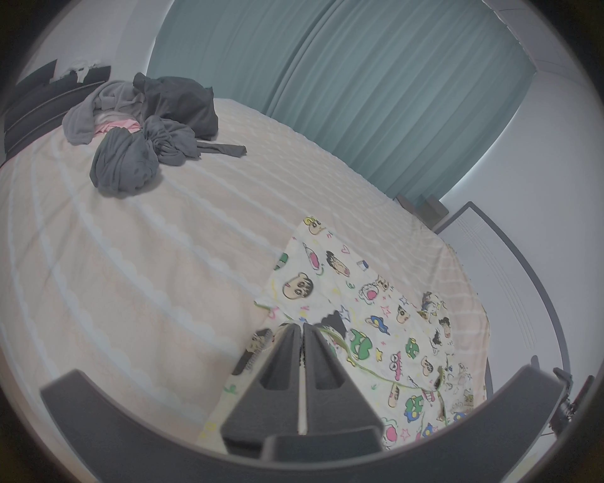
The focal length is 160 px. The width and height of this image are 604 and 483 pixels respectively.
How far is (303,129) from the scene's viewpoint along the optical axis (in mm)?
1177

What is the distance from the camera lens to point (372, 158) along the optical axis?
1230 millimetres

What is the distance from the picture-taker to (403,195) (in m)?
1.443

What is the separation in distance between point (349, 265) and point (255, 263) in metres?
0.193

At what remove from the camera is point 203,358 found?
12.4 cm

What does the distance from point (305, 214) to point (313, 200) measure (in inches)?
3.43

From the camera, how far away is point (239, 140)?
476mm

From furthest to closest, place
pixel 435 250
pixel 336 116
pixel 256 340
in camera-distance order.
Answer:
pixel 336 116, pixel 435 250, pixel 256 340

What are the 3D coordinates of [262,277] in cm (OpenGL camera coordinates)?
(-5.3, -4.9, -21.8)

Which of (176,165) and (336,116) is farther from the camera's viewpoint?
(336,116)

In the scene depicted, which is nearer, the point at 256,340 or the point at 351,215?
the point at 256,340

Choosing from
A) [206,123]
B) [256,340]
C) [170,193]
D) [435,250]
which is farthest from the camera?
[435,250]

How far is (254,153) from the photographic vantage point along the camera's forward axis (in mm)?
460

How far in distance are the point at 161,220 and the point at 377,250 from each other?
491mm

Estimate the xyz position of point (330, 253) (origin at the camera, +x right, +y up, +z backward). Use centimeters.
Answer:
(5.7, -2.3, -32.0)

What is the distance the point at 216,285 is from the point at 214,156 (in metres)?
0.333

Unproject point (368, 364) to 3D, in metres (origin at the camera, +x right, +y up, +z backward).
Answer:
(0.101, -0.186, -0.199)

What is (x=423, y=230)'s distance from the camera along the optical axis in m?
0.831

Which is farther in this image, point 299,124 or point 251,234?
point 299,124

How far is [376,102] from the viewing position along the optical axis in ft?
3.058

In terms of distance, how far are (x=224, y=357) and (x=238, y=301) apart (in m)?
0.065

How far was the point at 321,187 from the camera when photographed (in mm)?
531

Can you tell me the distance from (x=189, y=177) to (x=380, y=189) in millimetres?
1534
